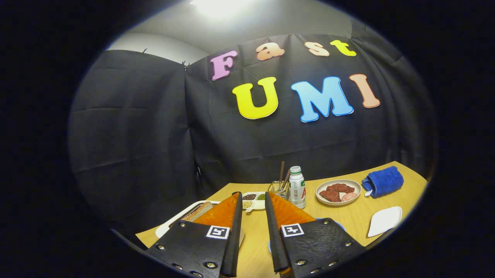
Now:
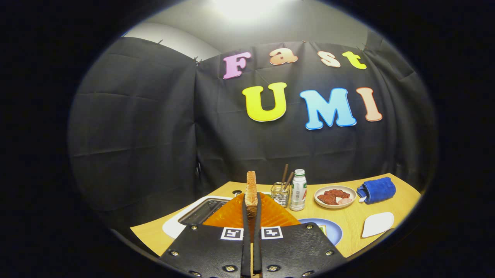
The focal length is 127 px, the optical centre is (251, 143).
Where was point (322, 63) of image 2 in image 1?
[310, 54]
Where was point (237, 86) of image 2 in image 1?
[227, 86]
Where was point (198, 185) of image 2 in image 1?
[200, 189]
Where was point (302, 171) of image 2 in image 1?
[298, 168]
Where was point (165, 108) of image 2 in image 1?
[157, 116]
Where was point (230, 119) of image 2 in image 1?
[223, 120]
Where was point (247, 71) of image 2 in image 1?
[235, 70]
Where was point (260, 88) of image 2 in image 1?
[250, 85]
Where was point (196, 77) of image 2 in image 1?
[185, 82]
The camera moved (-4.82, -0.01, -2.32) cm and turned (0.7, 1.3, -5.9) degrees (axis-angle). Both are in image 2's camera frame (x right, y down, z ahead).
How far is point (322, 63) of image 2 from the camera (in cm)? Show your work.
Match in image 1: (310, 54)
Lens distortion: too large to triangulate
Depth ≈ 65.8 cm
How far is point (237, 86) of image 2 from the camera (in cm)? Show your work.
Match in image 1: (227, 86)
Lens distortion: too large to triangulate
Depth ≈ 90.7 cm
